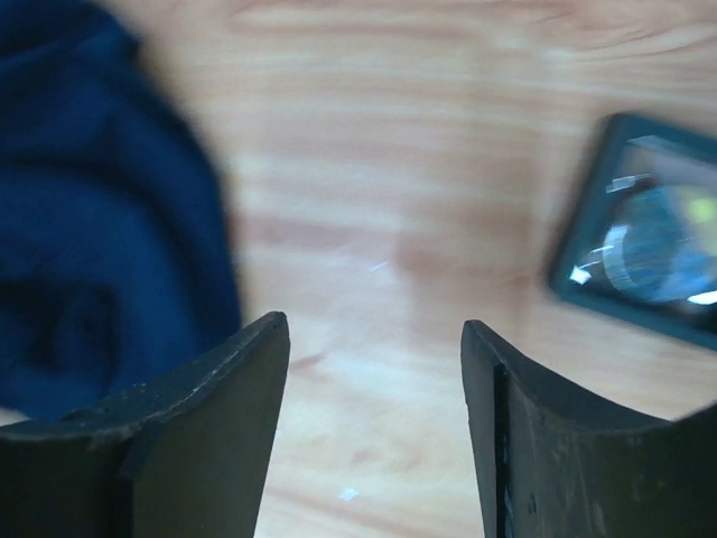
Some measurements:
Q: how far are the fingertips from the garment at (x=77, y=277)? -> approx. 163mm
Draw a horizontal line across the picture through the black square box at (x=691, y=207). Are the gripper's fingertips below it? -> yes
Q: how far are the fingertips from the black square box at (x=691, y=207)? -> approx. 118mm
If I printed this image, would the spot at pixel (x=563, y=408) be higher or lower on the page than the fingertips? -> lower
